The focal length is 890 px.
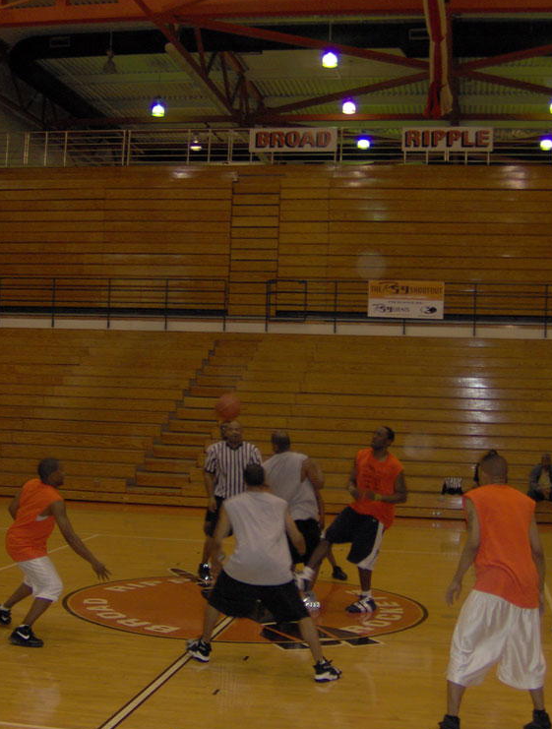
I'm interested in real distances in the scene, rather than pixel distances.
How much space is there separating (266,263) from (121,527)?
9709mm

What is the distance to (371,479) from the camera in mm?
7940

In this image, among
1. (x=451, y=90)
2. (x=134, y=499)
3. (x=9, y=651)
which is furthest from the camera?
(x=451, y=90)

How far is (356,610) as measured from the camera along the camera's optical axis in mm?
7932

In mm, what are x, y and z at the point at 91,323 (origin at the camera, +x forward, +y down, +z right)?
(20650, -961, -4319)

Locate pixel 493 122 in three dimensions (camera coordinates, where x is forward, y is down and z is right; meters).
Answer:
(26.42, -7.14, 6.42)

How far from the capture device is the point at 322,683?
5.91m

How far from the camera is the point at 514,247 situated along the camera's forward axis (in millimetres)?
20208

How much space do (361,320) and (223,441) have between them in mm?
11622

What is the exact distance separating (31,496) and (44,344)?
1338 cm

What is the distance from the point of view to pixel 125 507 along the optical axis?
49.7ft

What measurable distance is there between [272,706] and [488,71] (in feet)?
72.3

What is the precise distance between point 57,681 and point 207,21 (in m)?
15.0

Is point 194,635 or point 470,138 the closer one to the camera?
point 194,635

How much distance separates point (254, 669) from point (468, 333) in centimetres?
1405

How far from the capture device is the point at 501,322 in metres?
19.5

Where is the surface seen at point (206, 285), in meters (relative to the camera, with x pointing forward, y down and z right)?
(21.20, -1.88, -1.67)

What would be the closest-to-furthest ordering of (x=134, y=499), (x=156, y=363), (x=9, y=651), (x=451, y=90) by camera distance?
1. (x=9, y=651)
2. (x=134, y=499)
3. (x=156, y=363)
4. (x=451, y=90)

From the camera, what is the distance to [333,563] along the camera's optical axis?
964 centimetres

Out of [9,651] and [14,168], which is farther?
[14,168]

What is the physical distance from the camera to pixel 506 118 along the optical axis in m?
25.1

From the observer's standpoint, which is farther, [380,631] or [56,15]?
[56,15]

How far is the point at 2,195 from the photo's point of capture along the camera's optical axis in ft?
72.8
